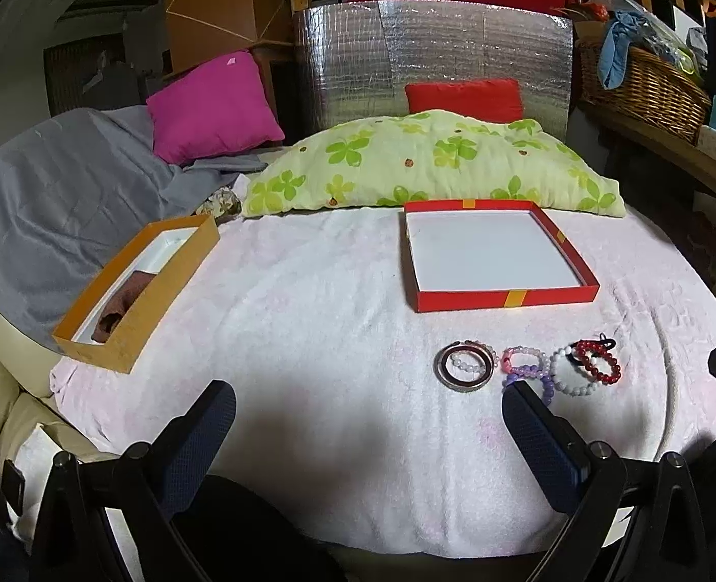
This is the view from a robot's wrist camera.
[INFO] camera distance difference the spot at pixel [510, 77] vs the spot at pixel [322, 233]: 10.6 inches.
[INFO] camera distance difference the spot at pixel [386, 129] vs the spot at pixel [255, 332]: 10.3 inches.
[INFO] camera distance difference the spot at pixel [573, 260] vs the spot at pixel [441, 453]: 6.1 inches.
